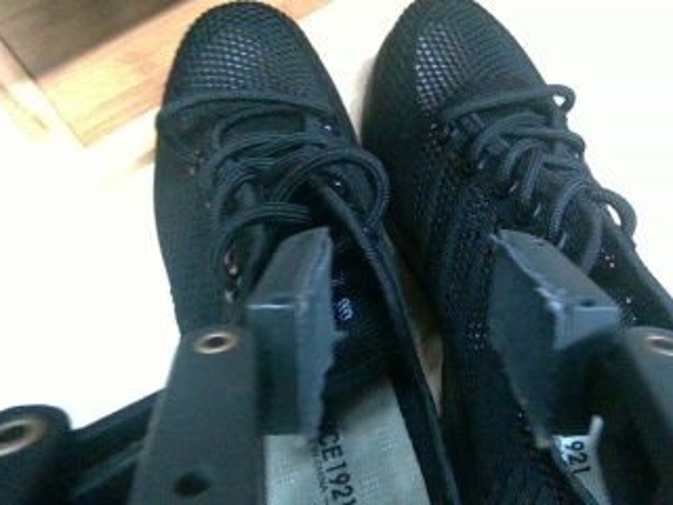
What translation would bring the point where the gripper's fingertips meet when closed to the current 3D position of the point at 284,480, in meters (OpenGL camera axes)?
(-0.037, -0.078, -0.061)

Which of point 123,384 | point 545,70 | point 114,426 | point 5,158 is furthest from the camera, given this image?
point 545,70

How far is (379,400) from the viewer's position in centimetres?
17.6

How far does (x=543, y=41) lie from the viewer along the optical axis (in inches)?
10.98

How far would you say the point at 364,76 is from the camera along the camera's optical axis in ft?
0.87

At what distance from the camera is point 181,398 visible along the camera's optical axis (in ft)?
0.20

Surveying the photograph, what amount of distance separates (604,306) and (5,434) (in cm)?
8.7

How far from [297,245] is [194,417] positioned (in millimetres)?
50

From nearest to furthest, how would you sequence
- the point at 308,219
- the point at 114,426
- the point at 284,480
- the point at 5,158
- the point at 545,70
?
the point at 114,426 < the point at 308,219 < the point at 284,480 < the point at 5,158 < the point at 545,70

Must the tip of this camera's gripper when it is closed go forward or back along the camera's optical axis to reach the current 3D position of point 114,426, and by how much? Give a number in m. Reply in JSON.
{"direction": "back", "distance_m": 0.043}

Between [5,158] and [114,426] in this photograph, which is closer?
[114,426]

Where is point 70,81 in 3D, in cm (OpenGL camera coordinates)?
(-14.3, 9.3, -25.7)

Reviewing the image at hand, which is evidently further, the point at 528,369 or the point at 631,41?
the point at 631,41

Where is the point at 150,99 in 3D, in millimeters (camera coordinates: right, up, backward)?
(-100, 82, -253)

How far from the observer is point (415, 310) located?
216 mm

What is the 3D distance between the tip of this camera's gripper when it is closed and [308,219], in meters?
0.05

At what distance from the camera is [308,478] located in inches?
6.78

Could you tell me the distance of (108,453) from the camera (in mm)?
69

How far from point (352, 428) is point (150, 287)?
0.12 metres

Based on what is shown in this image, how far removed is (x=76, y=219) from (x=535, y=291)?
0.23m

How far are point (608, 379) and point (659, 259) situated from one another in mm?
213

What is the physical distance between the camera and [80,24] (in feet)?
0.88

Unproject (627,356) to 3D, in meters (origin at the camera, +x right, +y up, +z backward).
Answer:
(0.043, -0.015, -0.064)

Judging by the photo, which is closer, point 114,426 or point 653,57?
point 114,426

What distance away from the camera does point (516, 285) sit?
8.7cm

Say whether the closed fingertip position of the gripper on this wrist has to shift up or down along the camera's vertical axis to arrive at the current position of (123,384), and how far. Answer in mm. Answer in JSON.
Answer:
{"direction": "down", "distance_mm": 52}

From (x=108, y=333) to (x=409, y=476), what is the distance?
15.1 cm
